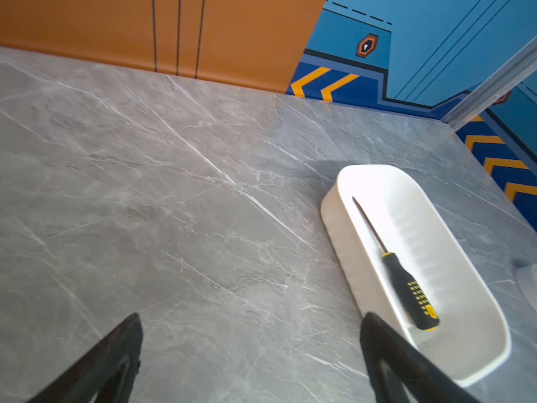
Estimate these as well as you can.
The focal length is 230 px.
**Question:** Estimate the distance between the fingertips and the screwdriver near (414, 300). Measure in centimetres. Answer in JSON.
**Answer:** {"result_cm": 29.9}

